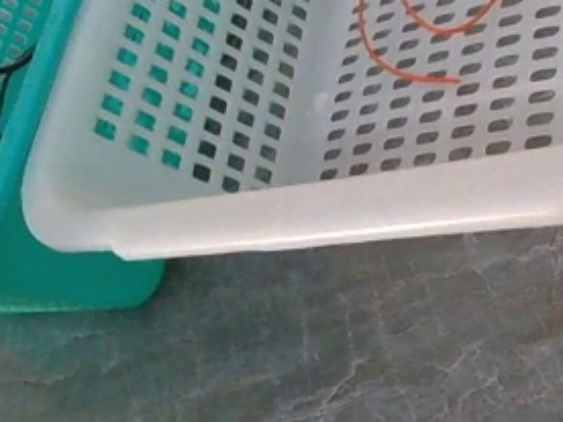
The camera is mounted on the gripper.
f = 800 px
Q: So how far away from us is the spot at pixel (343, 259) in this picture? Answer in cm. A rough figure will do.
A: about 32 cm
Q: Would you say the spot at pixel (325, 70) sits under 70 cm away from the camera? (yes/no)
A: yes
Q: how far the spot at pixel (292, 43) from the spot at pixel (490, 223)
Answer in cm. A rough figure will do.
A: about 22 cm
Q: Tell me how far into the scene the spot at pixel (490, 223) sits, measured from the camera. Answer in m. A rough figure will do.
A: about 0.16 m
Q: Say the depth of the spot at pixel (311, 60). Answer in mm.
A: about 365 mm
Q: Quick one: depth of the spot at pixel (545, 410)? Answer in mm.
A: about 244 mm
